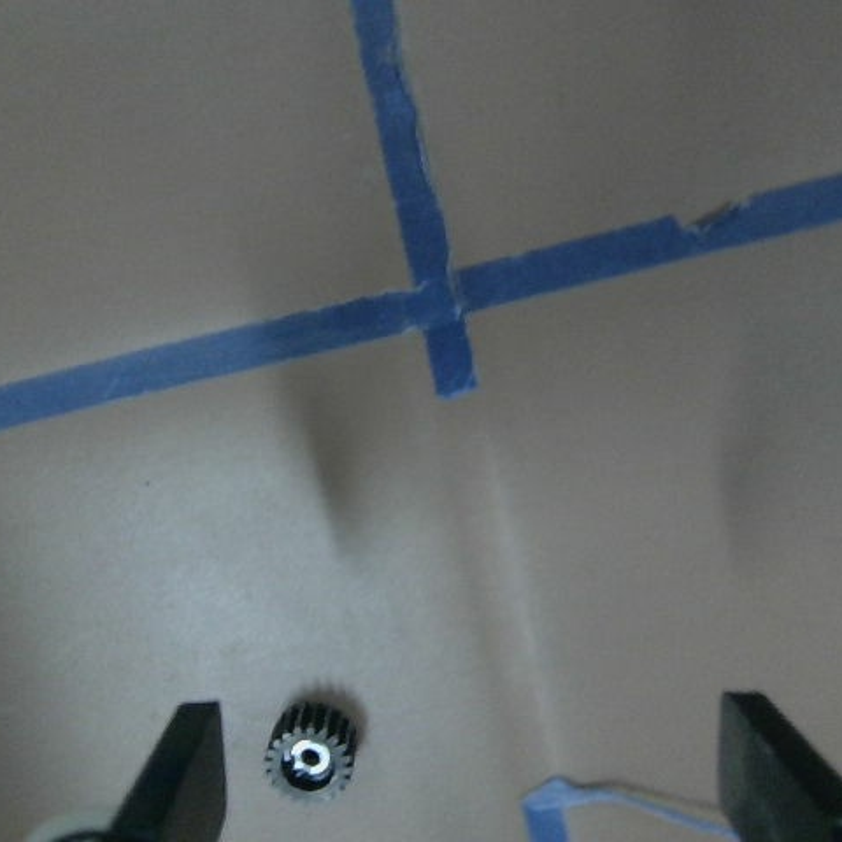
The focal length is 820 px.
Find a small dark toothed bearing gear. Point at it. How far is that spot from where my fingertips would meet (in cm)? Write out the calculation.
Where the fingertips would meet: pixel (465, 714), depth ≈ 16.0 cm
Small dark toothed bearing gear: pixel (309, 755), depth ≈ 20.3 cm
Ahead = object depth - fingertip depth = 20.3 - 16.0 = 4.3 cm
Right of the fingertips ≈ -3.6 cm
Down from the fingertips ≈ 2.5 cm
Straight-line distance = sqrt(ahead^2 + right^2 + down^2) = sqrt(4.3^2 + (-3.6)^2 + 2.5^2) = 6.1 cm
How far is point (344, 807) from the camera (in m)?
0.210
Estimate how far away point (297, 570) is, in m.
0.198
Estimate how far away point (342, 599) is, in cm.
19.9
